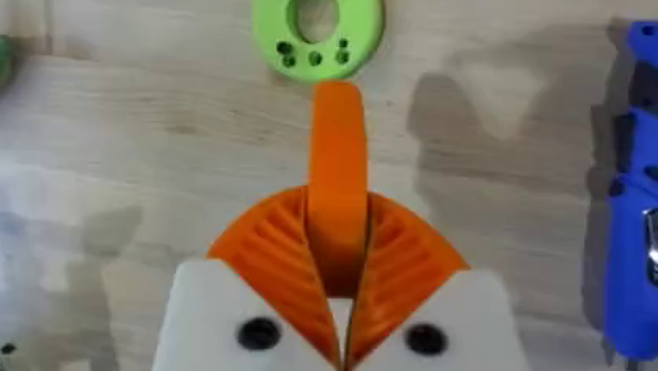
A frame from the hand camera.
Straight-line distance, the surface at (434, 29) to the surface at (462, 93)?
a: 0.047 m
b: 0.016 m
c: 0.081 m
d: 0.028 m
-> a
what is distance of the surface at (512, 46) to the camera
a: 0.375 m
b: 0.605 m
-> a
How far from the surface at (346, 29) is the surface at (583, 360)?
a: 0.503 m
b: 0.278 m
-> b
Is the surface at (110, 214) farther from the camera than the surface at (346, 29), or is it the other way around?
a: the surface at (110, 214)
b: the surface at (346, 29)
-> a
